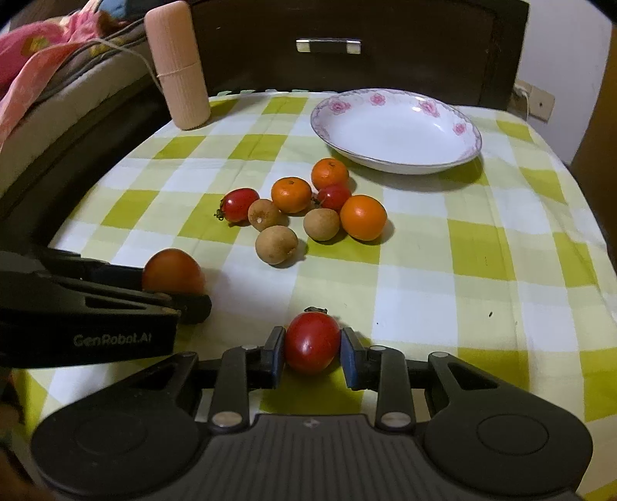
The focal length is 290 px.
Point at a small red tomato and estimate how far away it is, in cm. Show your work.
Position in the image: (313, 336)
Endpoints: (307, 374), (317, 308)
Size in the image = √((317 - 307)² + (374 - 308)²) = 67 px
Actual size ≈ 3.2 cm
Depth = focal length · actual size / size in the image = 290 · 3.2 / 67 = 13.9 cm
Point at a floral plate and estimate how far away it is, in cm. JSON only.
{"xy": [386, 129], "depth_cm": 30.1}
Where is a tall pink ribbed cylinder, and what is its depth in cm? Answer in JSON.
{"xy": [183, 100], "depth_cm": 30.4}
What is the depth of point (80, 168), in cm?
27.7
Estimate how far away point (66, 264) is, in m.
0.123
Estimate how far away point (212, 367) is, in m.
0.088
